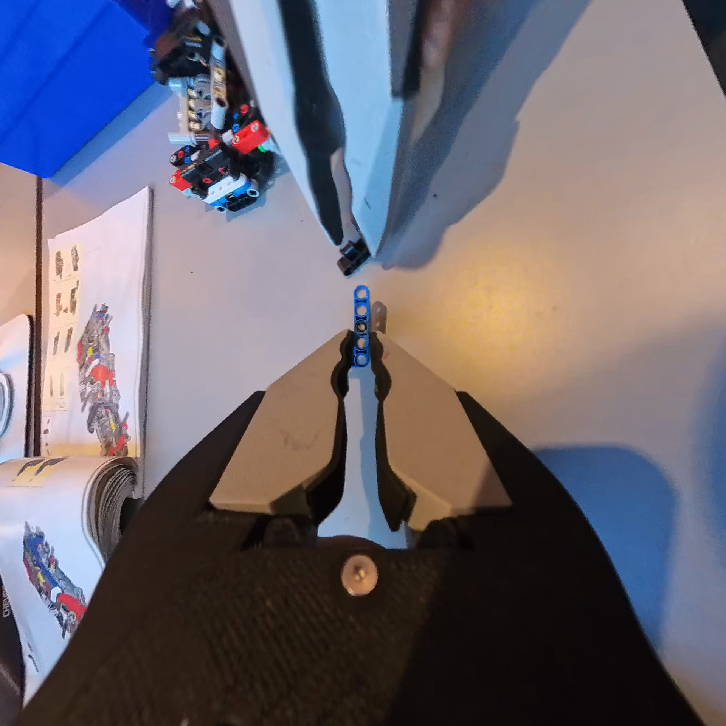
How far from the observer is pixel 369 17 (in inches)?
3.46

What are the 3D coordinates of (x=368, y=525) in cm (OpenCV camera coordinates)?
(0.3, 8.4, 15.7)

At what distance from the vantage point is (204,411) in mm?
223

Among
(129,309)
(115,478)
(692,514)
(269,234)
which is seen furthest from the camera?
(129,309)

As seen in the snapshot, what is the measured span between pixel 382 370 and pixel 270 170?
0.182 m

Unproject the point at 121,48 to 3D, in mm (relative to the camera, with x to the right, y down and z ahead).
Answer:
(-203, -265, 257)

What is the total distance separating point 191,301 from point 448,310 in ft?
0.654

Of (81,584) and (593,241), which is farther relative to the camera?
(81,584)

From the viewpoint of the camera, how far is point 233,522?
0.061 meters

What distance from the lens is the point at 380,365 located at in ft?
0.353

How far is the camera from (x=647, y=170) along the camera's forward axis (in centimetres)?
11.6

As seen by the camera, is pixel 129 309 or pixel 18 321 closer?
pixel 129 309

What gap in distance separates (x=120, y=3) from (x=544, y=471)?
15.71 inches

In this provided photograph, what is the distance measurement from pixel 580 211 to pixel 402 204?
8.1 cm

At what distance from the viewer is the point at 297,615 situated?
45 mm

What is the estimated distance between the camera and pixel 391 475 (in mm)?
70

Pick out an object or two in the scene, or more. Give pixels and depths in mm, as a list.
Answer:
- blue box (59, 78): 274 mm
- open instruction booklet (98, 334): 297 mm
- connector (352, 258): 168 mm

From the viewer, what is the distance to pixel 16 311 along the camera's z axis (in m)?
0.416
